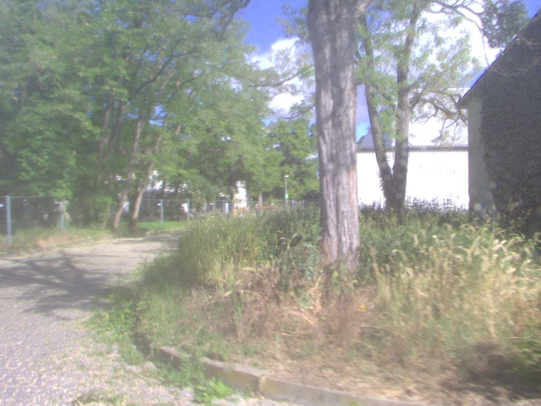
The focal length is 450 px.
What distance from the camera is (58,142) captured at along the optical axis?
2034 centimetres

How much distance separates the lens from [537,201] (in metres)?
9.46

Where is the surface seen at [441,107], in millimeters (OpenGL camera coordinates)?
(6357, 3392, -16385)

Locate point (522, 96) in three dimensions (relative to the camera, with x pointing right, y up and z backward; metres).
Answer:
(5.75, 2.32, -9.95)

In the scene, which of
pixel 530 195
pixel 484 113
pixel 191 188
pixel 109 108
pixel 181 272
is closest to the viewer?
pixel 181 272

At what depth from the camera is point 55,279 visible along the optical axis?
10.1 metres

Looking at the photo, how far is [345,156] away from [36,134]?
1967cm

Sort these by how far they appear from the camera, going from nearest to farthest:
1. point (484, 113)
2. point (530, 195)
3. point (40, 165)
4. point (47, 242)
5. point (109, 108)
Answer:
point (530, 195), point (484, 113), point (47, 242), point (40, 165), point (109, 108)

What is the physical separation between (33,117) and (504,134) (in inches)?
701

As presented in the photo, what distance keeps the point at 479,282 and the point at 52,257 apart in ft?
44.3

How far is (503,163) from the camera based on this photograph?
36.3 ft

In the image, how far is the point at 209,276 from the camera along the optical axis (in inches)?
287

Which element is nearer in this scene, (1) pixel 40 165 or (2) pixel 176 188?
(1) pixel 40 165

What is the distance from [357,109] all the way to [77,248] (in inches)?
604

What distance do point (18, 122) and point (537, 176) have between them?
60.3ft

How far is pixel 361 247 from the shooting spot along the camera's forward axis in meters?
5.47

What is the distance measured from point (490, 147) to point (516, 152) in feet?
7.84

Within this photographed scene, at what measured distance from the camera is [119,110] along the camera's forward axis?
73.0 ft

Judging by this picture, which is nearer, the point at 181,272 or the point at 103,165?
the point at 181,272

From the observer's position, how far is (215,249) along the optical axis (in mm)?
7539

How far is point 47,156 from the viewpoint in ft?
65.9

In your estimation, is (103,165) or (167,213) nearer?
(103,165)

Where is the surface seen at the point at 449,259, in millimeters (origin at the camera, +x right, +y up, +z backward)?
(1888, -575, -4642)
